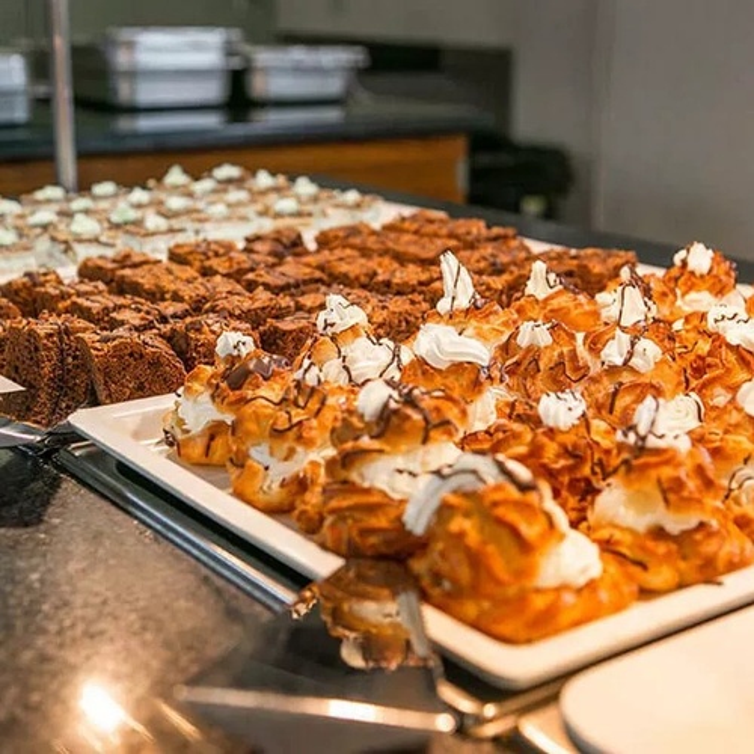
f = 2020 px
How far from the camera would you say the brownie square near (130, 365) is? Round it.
roughly 112 centimeters
